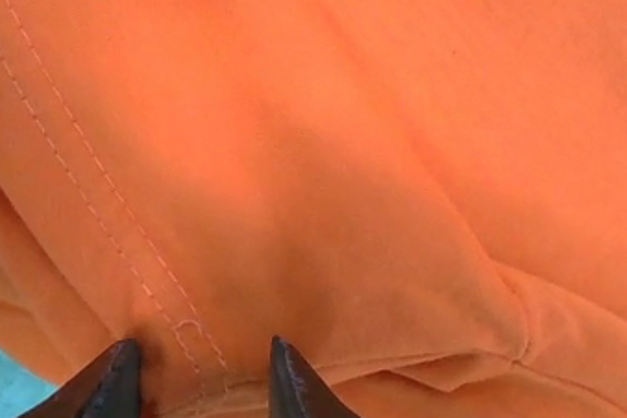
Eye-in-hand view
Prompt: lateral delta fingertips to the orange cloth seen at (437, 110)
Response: Right by 0.049 m.

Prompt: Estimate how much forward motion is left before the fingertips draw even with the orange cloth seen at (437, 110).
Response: 0.043 m.

